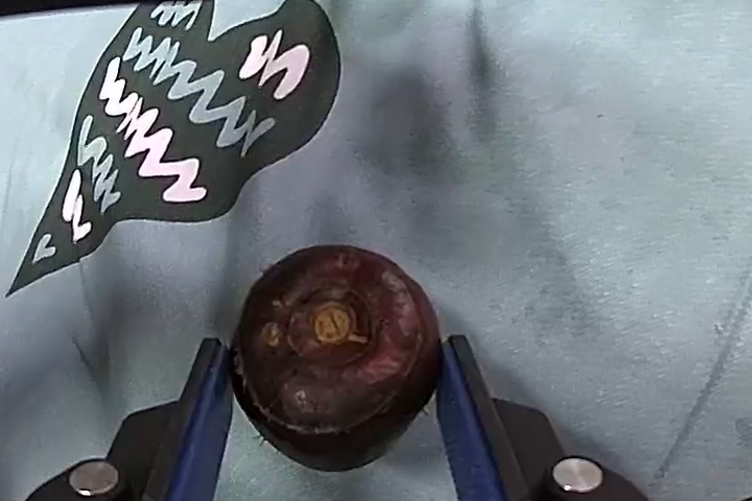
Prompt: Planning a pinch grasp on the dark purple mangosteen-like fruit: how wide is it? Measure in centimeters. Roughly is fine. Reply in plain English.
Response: The physical width of the dark purple mangosteen-like fruit comes out to 4 centimeters.

